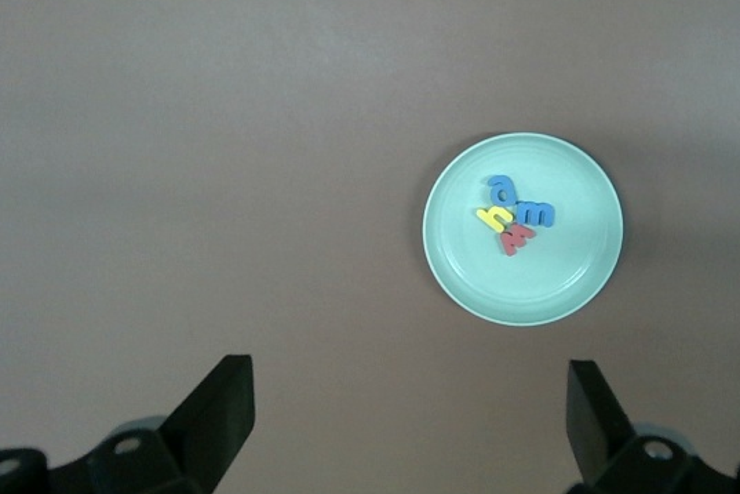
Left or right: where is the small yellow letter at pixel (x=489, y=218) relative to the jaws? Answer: right
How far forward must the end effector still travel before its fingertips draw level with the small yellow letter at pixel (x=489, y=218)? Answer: about 15.4in
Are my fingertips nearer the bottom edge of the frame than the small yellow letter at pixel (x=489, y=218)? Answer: yes
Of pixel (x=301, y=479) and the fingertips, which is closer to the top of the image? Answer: the fingertips
